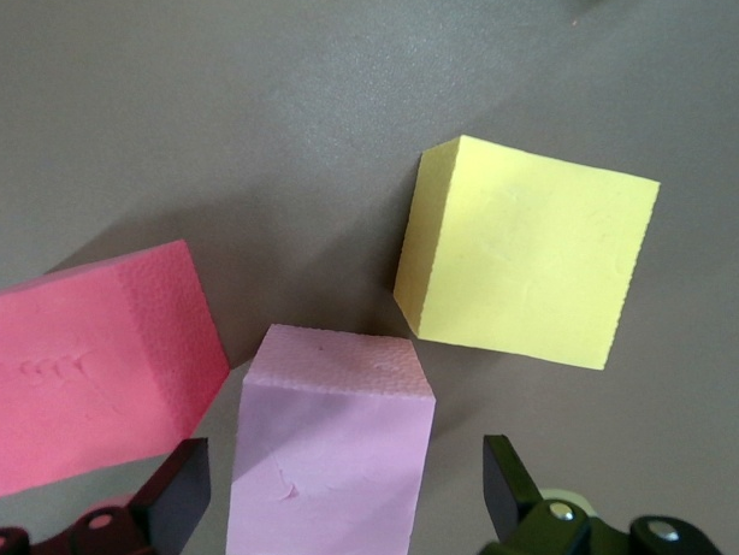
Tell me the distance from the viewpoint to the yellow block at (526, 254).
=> Looks like 5.4 in.
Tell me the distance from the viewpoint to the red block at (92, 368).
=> Looks like 5.4 in.
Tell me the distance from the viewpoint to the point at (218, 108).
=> Looks like 7.1 in.
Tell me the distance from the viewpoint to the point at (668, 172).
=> Looks like 7.6 in.
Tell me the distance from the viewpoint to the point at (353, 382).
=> Looks like 6.0 in.
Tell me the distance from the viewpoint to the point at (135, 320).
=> Looks like 5.4 in.
